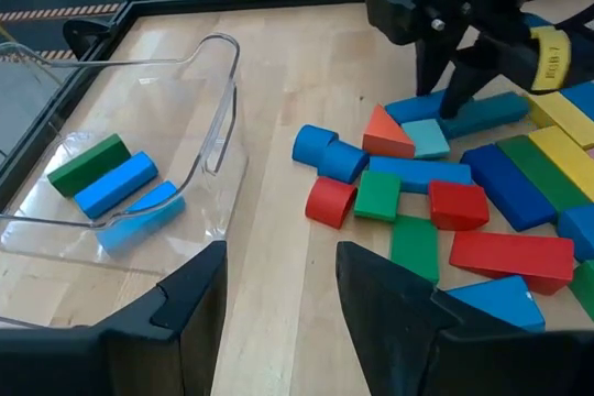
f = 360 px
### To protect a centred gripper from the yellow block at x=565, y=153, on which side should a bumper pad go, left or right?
right

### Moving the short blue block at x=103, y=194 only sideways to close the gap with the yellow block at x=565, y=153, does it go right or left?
right

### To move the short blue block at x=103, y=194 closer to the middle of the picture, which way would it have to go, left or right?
right

